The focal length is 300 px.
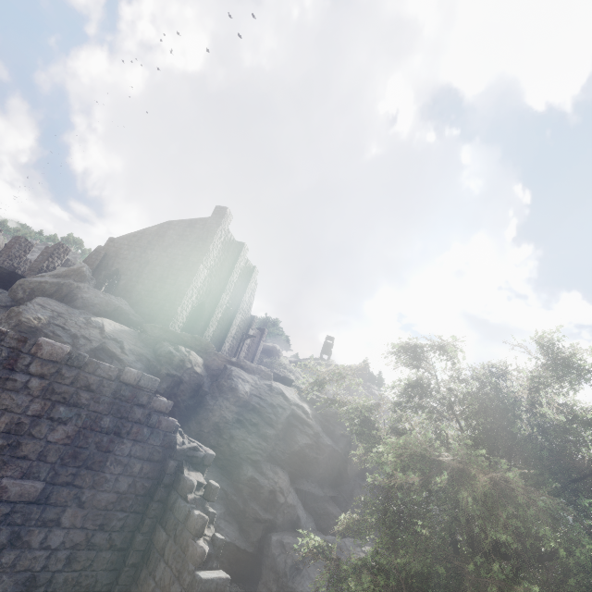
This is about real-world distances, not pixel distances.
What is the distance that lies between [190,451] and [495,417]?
28.0ft

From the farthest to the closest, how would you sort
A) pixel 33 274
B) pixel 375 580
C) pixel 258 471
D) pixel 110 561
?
pixel 33 274 → pixel 258 471 → pixel 110 561 → pixel 375 580

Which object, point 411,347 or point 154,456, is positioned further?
point 154,456

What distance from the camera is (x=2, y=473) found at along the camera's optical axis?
255 inches

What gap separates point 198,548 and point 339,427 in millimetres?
13073

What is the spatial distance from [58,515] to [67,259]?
34.5m

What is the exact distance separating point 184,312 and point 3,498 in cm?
1732

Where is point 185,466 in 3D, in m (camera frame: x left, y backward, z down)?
(3.22, -8.62, 4.97)

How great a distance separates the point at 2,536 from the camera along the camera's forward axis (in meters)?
6.35

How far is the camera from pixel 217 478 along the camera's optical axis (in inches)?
555

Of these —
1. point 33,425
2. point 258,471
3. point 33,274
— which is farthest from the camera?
point 33,274

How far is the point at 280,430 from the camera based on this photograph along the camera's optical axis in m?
16.5

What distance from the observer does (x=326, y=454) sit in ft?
56.7

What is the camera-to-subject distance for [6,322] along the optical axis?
1412cm

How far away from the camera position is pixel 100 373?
25.9 feet

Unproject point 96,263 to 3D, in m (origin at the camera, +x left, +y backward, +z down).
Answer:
(17.31, -25.70, -2.85)

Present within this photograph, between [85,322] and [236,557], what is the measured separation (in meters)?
13.5

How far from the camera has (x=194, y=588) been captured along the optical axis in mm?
5938

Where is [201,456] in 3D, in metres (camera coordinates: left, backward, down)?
(2.95, -9.22, 5.00)

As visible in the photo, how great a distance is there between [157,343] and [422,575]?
16.3m

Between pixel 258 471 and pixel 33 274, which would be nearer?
pixel 258 471

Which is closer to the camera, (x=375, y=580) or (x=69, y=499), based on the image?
(x=375, y=580)

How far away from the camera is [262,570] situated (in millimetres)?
12609
